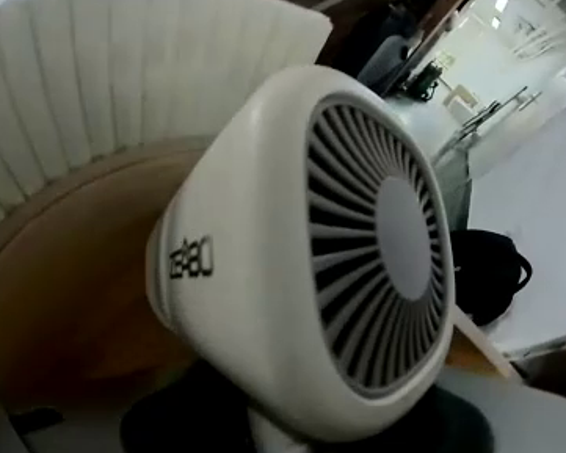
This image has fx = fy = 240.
From the camera's point of view, which is nearer: the surface at (516, 333) or the surface at (472, 138)?
Answer: the surface at (516, 333)
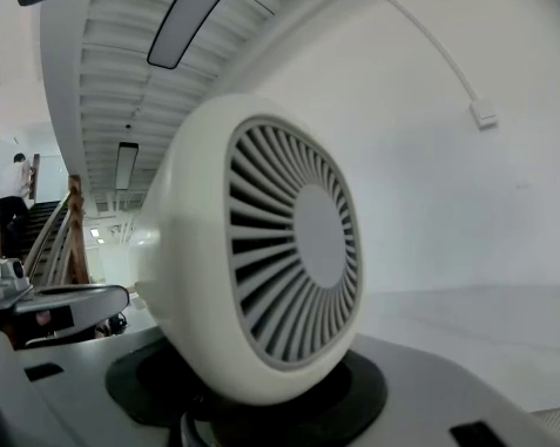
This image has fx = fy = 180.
From the camera's point of view, which is nearer: the surface at (98, 166) or the surface at (409, 204)?
Answer: the surface at (409, 204)
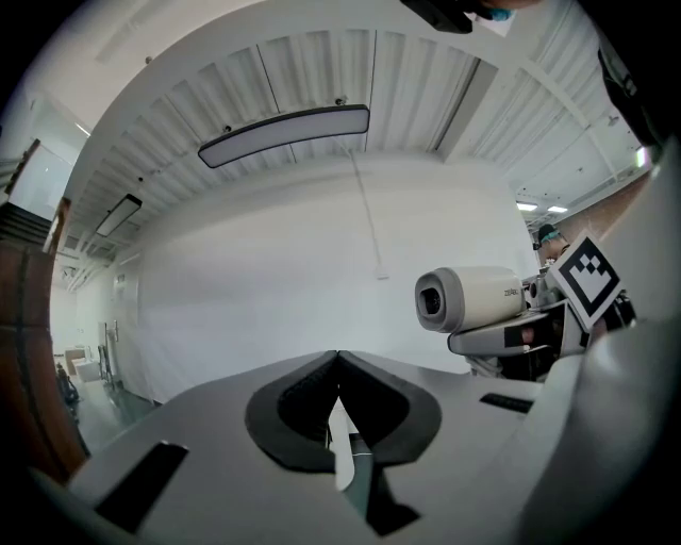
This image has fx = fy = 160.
From the camera's point of view, which is nearer: the surface at (375, 164) or the surface at (319, 122)?
Answer: the surface at (319, 122)
